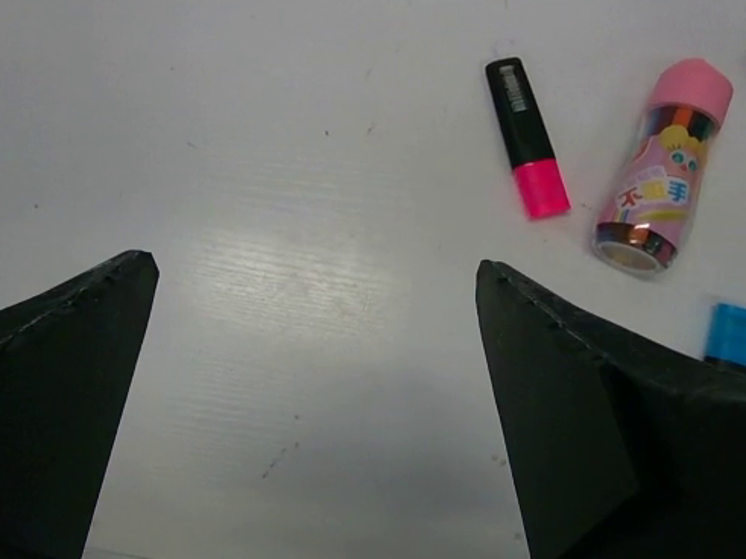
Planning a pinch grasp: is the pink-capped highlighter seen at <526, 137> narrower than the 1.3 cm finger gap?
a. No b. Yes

a

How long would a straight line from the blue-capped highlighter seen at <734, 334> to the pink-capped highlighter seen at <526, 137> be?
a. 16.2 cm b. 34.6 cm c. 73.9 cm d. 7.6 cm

a

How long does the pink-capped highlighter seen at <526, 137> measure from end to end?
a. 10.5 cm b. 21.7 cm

a

